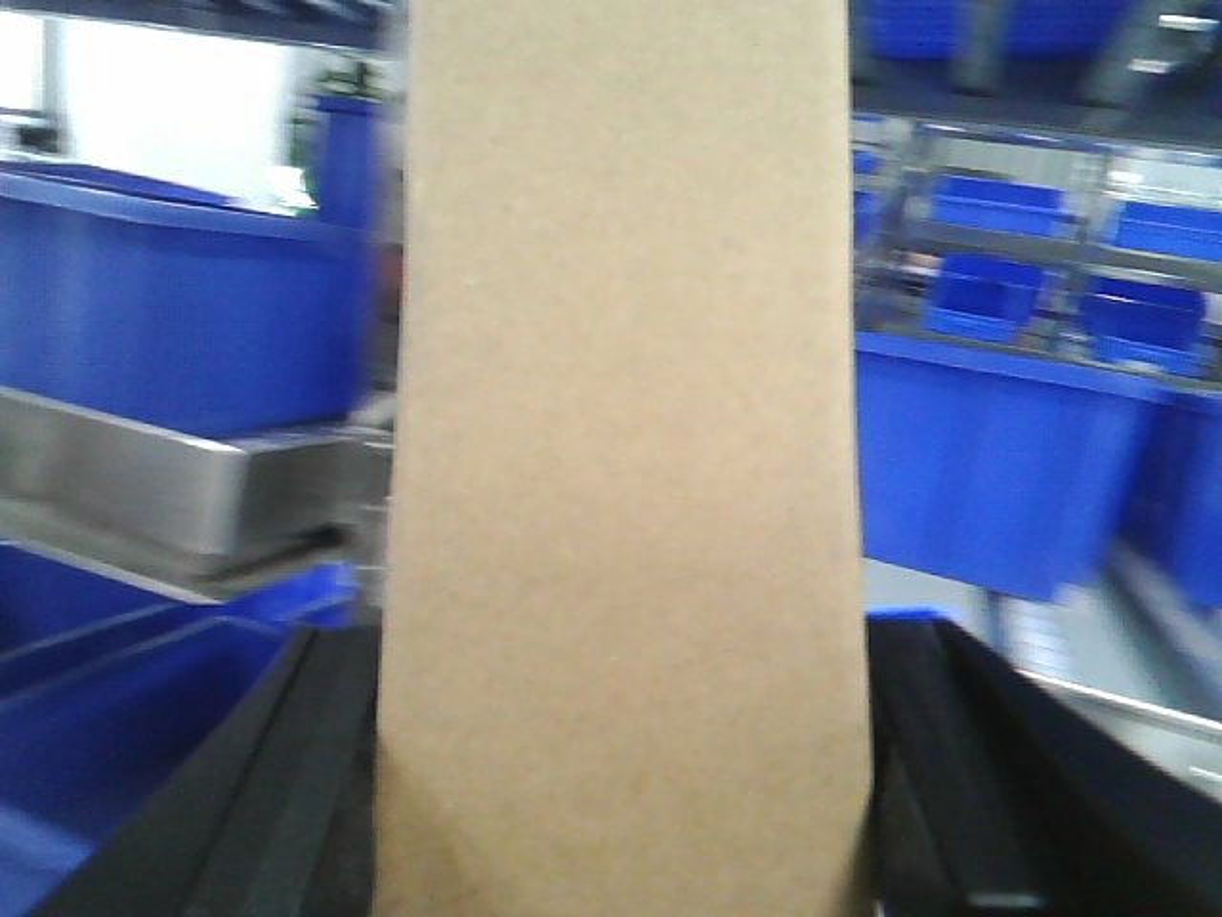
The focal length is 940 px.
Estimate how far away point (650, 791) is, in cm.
8.4
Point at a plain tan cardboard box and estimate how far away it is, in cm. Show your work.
Location: (621, 383)
Endpoints: (396, 458), (854, 458)
Size in the image = 854 - 396 = 458 px
Physical size ≈ 4.2 cm
Depth = focal length × physical size / size in the image = 940 × 4.2 / 458 = 8.6 cm
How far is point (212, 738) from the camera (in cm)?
8.1
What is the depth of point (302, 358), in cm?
74.9
